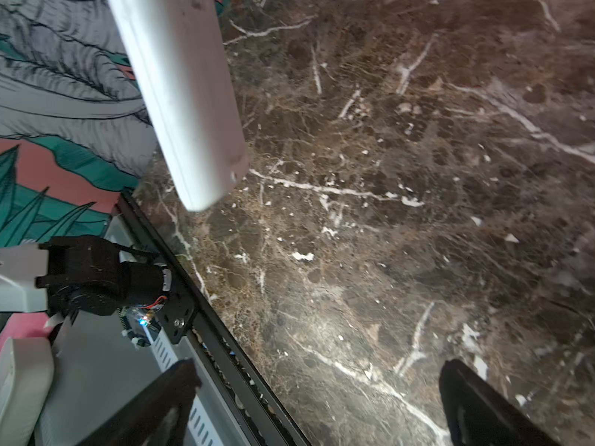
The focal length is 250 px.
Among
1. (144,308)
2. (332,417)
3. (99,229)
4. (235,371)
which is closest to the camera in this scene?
(332,417)

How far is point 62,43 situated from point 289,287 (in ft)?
1.866

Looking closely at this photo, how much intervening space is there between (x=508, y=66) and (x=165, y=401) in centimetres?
33.3

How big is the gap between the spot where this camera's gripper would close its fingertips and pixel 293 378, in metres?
0.210

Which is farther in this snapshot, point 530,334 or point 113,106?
point 113,106

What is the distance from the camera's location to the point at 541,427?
15.6 cm

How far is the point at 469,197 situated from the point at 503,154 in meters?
0.043

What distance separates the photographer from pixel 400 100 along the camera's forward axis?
0.275 m

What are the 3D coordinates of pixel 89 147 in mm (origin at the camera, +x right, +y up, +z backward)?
(-434, 147, -566)

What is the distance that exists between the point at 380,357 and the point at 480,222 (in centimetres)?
14.6

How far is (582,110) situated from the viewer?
183 mm

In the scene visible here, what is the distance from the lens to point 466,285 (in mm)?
201

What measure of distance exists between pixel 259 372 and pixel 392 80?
1.173ft

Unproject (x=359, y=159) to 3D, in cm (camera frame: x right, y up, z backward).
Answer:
(7.3, 6.9, -28.8)

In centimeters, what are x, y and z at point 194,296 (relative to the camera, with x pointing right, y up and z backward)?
(-15.7, -10.7, -39.7)

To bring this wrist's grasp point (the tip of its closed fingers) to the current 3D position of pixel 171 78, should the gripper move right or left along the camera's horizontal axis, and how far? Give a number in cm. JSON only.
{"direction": "left", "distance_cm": 5.3}

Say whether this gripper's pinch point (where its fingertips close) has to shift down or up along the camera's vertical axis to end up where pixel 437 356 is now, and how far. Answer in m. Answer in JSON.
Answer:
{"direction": "down", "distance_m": 0.053}

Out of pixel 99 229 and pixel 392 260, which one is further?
pixel 99 229

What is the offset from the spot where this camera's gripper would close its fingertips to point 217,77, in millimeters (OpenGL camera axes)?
(-40, 112, -20)

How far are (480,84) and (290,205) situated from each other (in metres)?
0.233

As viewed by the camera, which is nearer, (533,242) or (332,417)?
(533,242)

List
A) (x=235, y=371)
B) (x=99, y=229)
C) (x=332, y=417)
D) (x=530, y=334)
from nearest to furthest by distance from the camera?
(x=530, y=334) → (x=332, y=417) → (x=235, y=371) → (x=99, y=229)

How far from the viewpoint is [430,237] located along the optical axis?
22.5cm

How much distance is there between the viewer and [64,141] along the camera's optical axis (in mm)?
539

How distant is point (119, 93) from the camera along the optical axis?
556 millimetres

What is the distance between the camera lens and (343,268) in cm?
26.9

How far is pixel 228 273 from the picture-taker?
36.7cm
